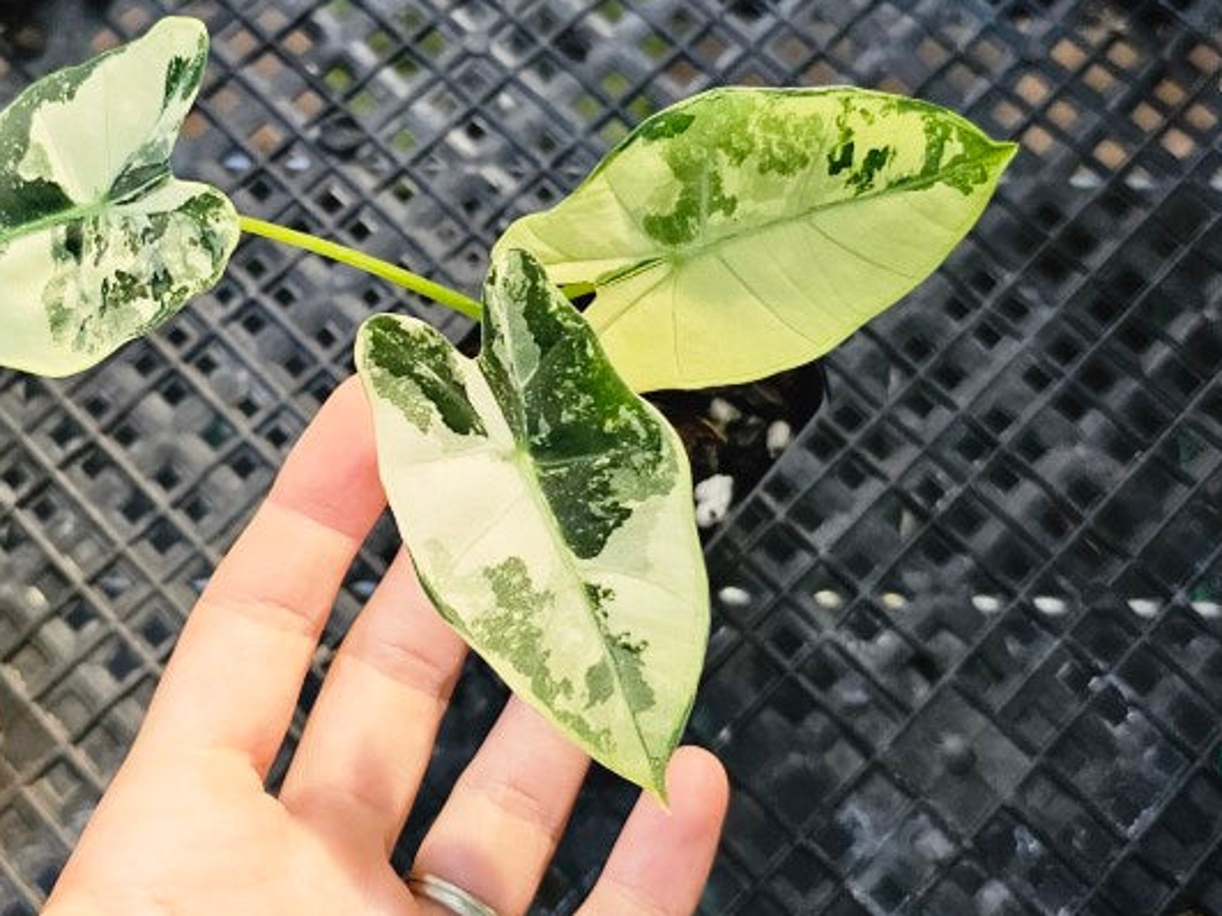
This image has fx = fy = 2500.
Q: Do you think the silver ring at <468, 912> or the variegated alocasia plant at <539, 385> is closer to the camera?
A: The variegated alocasia plant.
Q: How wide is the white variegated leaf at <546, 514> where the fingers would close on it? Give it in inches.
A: 1.8 inches.
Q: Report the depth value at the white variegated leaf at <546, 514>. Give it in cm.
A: 40.2 centimetres.
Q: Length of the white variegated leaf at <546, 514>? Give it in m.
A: 0.086 metres.
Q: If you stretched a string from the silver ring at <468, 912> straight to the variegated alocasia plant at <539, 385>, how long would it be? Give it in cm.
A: 12.4 centimetres.
